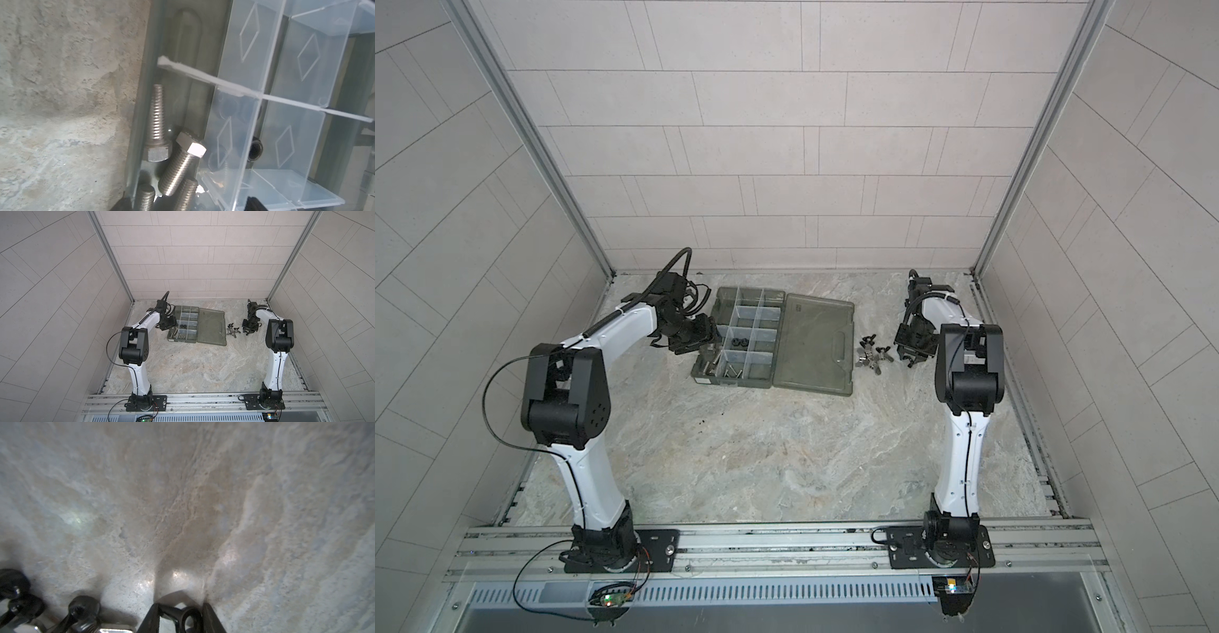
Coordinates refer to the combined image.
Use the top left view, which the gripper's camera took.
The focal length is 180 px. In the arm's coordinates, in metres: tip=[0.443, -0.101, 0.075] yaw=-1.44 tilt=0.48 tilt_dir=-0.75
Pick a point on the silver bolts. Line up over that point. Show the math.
Silver bolts: pixel (179, 166)
Going straight down, the gripper lands at: (161, 152)
Error right in the picture ≈ 0.010 m
Error up in the picture ≈ -0.005 m
Picture right, in the arm's axes = (cos(yaw), sin(yaw)) = (cos(-1.44), sin(-1.44)) = (0.130, -0.991)
Picture up, in the arm's axes = (-sin(yaw), cos(yaw)) = (0.991, 0.130)
Move = error right * picture right + error up * picture up = 0.010 * (0.130, -0.991) + (-0.005) * (0.991, 0.130) = (-0.004, -0.011) m
Target = tip + move = (0.443, -0.101) + (-0.004, -0.011) = (0.439, -0.112) m
Length of the move = sqrt((-0.004)^2 + (-0.011)^2) = 0.012 m
Lined up before the move (within 0.02 m)? 0.012 < 0.02, so yes
